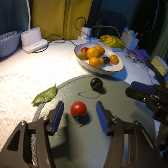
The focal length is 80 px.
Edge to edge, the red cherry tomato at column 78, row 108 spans 2.7 cm.
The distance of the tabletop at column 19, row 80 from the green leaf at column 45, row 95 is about 9.1 cm.
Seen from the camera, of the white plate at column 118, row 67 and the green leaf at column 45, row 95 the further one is the white plate.
